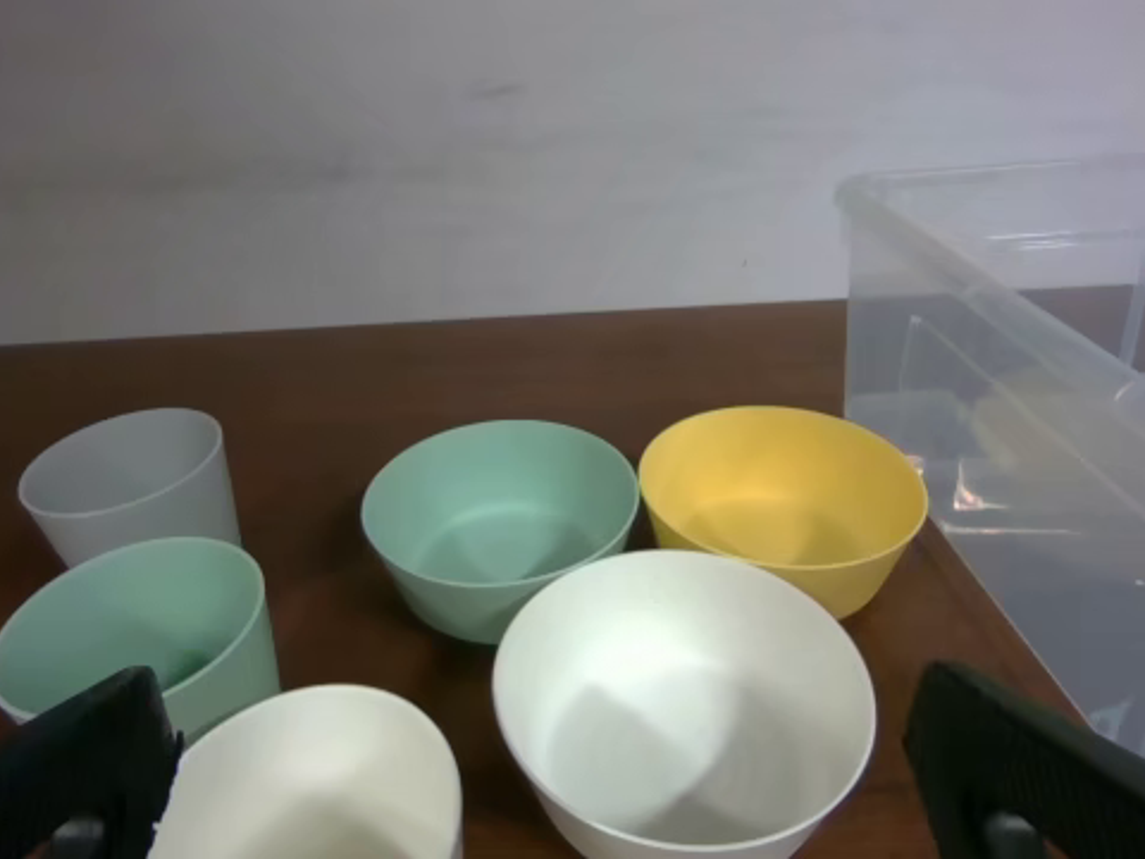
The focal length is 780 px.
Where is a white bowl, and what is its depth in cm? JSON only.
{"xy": [320, 779], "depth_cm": 23.9}
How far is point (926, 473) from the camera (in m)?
0.35
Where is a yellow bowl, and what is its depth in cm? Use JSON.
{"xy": [781, 490], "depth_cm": 38.9}
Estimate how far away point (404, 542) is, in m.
0.35
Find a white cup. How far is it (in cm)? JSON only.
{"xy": [125, 478], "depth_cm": 33.6}
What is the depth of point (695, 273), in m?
0.60
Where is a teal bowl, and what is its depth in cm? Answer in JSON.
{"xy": [502, 504], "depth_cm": 39.3}
